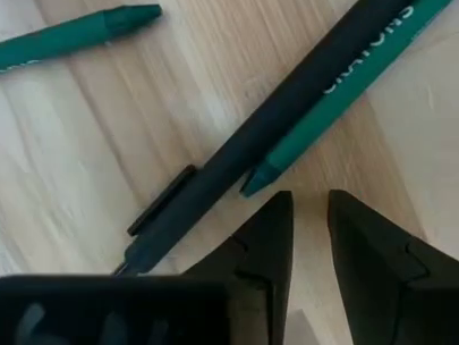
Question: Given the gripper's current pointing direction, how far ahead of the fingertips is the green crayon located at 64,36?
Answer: 10 mm

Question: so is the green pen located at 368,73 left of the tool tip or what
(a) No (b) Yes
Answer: (a)

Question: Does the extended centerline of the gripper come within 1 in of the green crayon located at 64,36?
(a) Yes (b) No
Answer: (b)

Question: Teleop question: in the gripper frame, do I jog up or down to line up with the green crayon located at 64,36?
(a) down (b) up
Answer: (b)

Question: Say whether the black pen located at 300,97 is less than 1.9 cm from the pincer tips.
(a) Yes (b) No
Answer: (b)

